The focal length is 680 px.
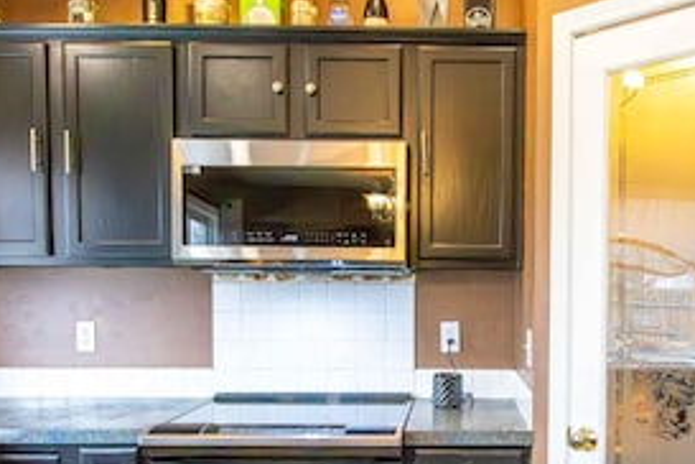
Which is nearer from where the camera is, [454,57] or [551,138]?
[551,138]

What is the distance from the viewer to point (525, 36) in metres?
2.42

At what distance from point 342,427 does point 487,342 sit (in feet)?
2.49

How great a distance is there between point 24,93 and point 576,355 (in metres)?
2.13

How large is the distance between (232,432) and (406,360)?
2.60ft

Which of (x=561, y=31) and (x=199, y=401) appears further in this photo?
(x=199, y=401)

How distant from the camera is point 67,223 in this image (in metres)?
2.71

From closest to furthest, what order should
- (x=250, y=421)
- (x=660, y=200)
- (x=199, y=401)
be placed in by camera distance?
(x=660, y=200) < (x=250, y=421) < (x=199, y=401)

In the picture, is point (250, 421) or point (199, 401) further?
point (199, 401)

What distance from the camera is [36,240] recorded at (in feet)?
8.95

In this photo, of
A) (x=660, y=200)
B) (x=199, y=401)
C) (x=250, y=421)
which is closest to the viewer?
(x=660, y=200)

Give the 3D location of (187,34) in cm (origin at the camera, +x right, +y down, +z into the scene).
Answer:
(-52, -67, 265)

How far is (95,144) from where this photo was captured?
8.86ft

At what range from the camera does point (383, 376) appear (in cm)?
274

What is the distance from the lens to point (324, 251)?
2.41 m

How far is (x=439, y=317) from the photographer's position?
8.92 feet

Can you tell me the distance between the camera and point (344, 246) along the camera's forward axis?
2.41 metres

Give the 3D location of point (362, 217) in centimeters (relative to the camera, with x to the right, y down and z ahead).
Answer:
(7, -4, 242)

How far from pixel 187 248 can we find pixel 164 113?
0.50m

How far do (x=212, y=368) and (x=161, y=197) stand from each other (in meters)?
0.72

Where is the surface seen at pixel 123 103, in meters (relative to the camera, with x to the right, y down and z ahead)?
(-0.75, -0.43, 2.68)

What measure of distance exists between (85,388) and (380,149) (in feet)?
5.14

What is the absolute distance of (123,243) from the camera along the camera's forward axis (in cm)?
267
